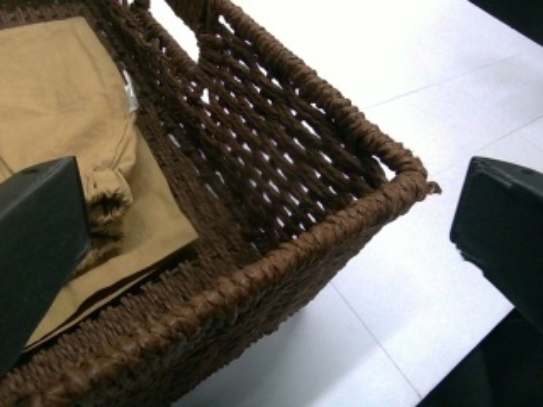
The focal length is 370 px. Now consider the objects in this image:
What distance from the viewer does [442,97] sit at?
41.1 cm

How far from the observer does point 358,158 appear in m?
0.152

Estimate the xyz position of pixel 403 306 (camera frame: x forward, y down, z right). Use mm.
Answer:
(241, 66, 84)

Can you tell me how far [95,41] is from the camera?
0.264 metres

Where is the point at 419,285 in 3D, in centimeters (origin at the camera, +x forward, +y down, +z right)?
(25.4, 5.5, 9.9)

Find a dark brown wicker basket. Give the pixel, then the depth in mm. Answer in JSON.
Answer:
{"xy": [294, 160], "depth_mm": 180}

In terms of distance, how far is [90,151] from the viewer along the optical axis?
0.726 feet

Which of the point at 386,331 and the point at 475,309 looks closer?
the point at 386,331

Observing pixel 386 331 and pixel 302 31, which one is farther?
pixel 302 31

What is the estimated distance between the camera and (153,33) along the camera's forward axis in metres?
0.255

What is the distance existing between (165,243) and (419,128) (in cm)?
27.7

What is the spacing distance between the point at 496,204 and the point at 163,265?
175 mm

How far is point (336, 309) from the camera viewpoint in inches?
8.93

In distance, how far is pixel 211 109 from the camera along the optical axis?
0.222m

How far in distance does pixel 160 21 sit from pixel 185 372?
35.0 cm

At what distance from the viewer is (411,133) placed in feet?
1.172

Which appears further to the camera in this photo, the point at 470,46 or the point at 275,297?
the point at 470,46

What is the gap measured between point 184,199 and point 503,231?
0.634 feet
